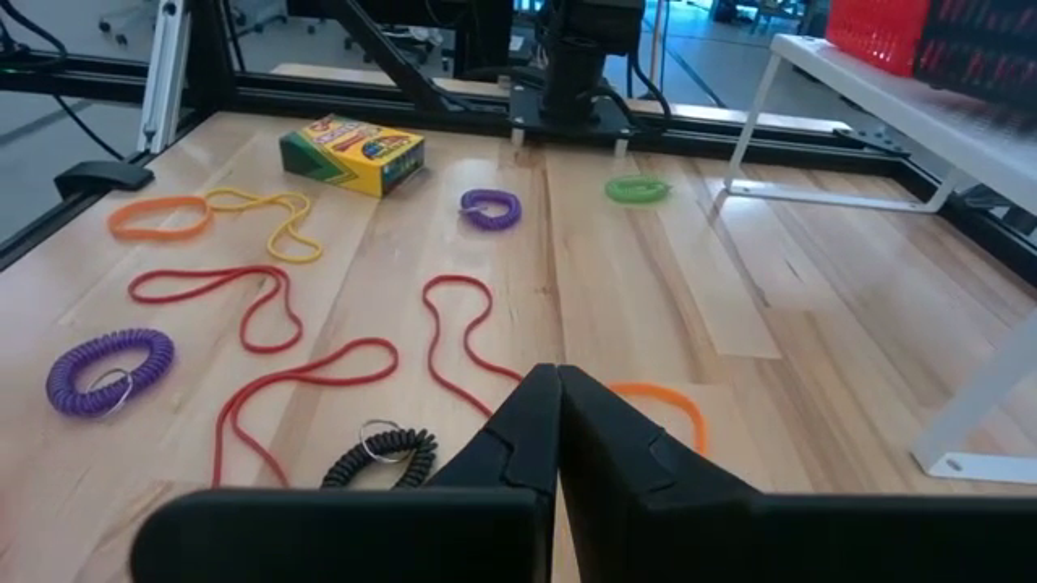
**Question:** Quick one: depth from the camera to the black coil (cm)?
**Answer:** 23.2 cm

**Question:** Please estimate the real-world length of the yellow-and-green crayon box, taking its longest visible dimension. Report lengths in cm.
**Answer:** 10.9 cm

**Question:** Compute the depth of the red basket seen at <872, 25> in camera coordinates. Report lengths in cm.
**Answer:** 35.7 cm

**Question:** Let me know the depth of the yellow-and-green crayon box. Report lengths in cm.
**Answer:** 41.8 cm

